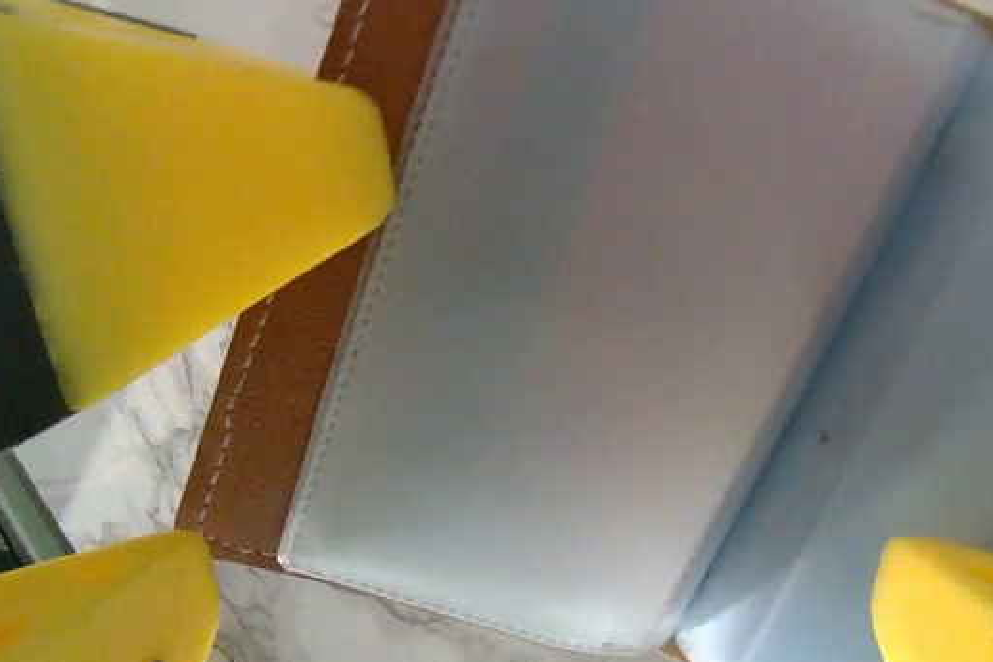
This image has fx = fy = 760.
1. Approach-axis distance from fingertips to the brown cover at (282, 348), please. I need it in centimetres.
1.2cm.
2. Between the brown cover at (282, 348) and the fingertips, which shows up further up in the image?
The brown cover at (282, 348).
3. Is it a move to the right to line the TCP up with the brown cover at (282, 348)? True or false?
False.
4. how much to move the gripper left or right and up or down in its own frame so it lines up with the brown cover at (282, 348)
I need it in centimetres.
3.3cm to the left and 2.5cm up.
